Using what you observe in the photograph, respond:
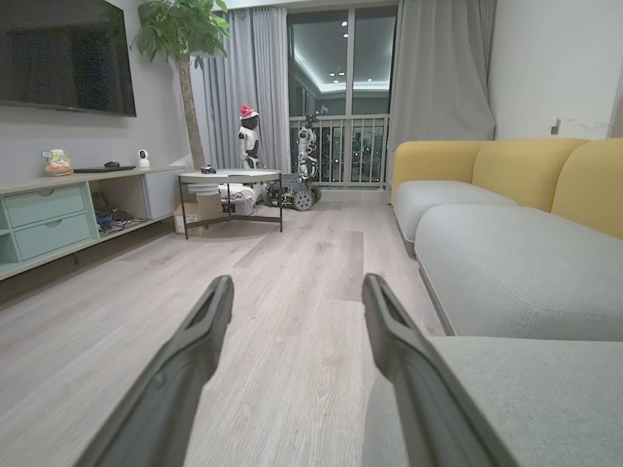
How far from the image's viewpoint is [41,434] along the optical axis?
72.2 cm

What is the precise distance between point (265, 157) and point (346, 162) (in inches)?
37.47

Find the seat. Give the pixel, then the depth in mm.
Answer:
(562,396), 379 mm

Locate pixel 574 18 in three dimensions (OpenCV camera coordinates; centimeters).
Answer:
(153.7, -125.8, 189.5)

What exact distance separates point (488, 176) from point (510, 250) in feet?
5.144

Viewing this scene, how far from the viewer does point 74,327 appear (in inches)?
46.39

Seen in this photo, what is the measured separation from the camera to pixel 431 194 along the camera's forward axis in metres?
1.871

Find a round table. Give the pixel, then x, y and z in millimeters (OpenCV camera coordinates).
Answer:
[230,176], at (-549, -385, 2184)

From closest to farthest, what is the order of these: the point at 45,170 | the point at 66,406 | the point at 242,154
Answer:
the point at 66,406, the point at 45,170, the point at 242,154

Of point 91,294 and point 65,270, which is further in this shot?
point 65,270

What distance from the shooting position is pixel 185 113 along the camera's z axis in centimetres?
270.9

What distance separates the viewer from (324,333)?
1.147 m

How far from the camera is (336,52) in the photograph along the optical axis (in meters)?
3.674

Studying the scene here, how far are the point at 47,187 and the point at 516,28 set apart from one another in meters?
3.431

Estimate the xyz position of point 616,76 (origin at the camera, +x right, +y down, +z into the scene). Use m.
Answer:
(1.456, -0.749, 1.556)

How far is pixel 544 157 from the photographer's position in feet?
5.238

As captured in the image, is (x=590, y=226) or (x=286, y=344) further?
(x=590, y=226)

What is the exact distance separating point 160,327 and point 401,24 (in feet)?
11.574

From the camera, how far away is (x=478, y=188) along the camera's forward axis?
2.101 m
